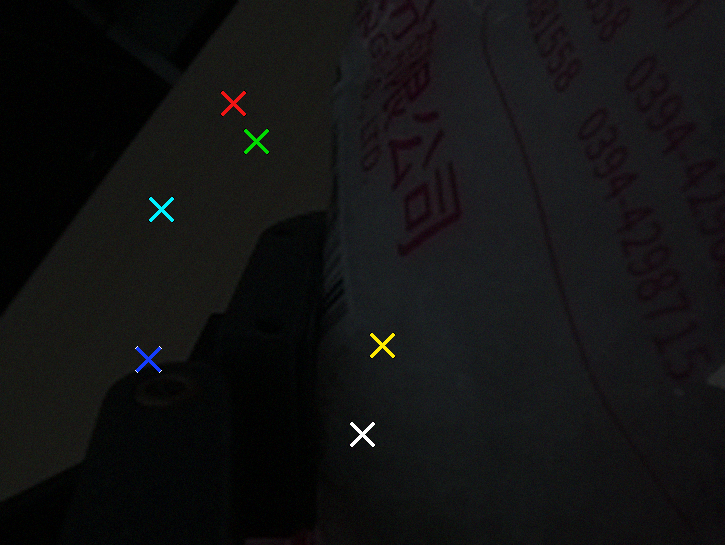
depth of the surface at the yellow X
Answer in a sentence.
Seen from the camera, the surface at the yellow X lies at a depth of 7 centimeters.
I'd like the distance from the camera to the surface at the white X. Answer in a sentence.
The camera sees the surface at the white X at a depth of 7 centimeters.
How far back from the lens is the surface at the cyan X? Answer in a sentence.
The distance between the lens and the surface at the cyan X is 40 centimeters.
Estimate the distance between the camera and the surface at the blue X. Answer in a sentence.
In this image, the depth of the surface at the blue X is roughly 33 centimeters.
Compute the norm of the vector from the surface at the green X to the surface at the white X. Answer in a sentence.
Between the surface at the green X and the surface at the white X, the distance is 31 centimeters.
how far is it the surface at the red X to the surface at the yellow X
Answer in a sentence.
The Euclidean distance from the surface at the red X to the surface at the yellow X measures 35 centimeters.
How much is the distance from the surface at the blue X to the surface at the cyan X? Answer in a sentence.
The 3D distance between the surface at the blue X and the surface at the cyan X comes to 10 centimeters.
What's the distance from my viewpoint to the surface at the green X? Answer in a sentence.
The scene depth at the surface at the green X is 36 centimeters.
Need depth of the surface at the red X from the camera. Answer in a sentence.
The estimated depth of the surface at the red X from the camera is 40 centimeters.
